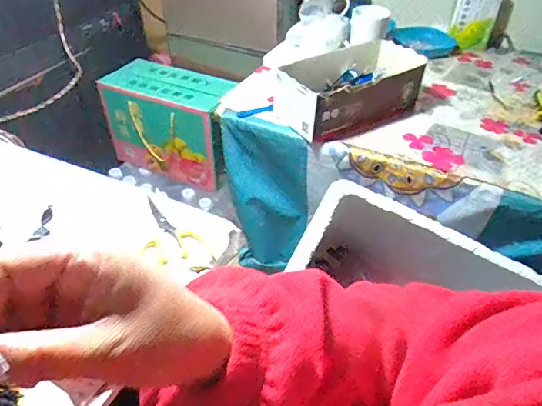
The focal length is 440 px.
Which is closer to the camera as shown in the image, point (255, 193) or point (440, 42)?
point (255, 193)

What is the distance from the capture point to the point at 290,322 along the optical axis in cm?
25.7

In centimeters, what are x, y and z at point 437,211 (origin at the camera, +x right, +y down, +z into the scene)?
(28.4, 1.4, 74.3)

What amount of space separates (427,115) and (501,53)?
1.109ft

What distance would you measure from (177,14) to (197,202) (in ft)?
1.53

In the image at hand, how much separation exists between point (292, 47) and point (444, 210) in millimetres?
460

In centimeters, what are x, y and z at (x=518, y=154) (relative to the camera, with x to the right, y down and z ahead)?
(42.4, -8.2, 74.5)

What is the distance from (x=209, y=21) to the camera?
1.02 meters

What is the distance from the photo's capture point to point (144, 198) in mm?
658

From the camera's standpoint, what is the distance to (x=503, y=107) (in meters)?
0.86

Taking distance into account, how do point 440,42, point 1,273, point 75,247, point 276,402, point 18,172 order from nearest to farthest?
point 1,273 < point 276,402 < point 75,247 < point 18,172 < point 440,42

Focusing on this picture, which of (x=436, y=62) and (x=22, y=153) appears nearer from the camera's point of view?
(x=22, y=153)

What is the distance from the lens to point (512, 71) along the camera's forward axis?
95.3 cm

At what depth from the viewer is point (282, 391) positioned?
0.773ft

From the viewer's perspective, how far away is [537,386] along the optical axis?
220 millimetres

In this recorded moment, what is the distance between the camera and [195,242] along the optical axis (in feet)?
1.96

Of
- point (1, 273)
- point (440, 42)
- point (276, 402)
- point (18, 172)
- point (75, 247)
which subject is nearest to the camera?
point (1, 273)

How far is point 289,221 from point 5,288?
2.432 feet

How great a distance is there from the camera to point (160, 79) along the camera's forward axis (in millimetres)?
1056

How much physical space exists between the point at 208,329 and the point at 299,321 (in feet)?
0.19

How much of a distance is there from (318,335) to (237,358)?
5.6cm

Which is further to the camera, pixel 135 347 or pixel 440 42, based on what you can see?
pixel 440 42

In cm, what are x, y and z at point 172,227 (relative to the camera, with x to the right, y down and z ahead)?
(-14.0, 3.5, 61.9)
